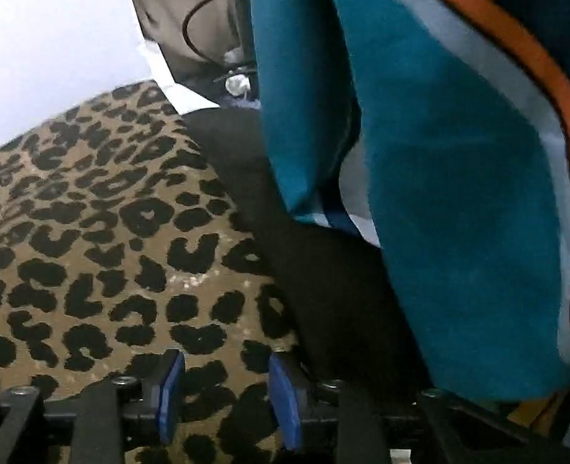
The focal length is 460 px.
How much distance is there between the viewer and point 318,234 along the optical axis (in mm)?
234

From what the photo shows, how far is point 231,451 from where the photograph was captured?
14.2cm

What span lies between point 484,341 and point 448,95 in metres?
0.080

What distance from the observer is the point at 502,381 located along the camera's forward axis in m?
0.140

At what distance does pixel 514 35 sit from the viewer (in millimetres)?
81

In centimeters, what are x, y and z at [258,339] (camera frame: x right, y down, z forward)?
(-1.0, 4.1, 17.5)

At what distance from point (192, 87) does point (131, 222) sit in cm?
39.8

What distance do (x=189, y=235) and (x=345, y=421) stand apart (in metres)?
0.155

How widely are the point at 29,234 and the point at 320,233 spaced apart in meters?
0.154

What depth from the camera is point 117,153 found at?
0.281 m

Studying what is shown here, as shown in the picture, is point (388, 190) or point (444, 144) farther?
point (388, 190)

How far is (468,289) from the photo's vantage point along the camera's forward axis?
0.135 meters

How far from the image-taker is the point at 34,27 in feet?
1.017

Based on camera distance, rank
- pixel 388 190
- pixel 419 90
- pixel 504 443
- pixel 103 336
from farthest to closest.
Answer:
pixel 103 336, pixel 388 190, pixel 419 90, pixel 504 443

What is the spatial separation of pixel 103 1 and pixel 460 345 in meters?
0.350

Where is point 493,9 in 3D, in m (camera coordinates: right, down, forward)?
(0.044, -0.046, 0.081)

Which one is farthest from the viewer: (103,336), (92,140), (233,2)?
(233,2)

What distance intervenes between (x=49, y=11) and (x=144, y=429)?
0.353 metres

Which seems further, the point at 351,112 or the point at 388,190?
the point at 351,112

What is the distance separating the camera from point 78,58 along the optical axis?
0.338 m

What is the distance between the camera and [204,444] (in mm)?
144

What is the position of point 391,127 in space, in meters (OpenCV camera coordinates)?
(0.030, -0.029, 0.124)

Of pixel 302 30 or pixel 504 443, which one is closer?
pixel 504 443
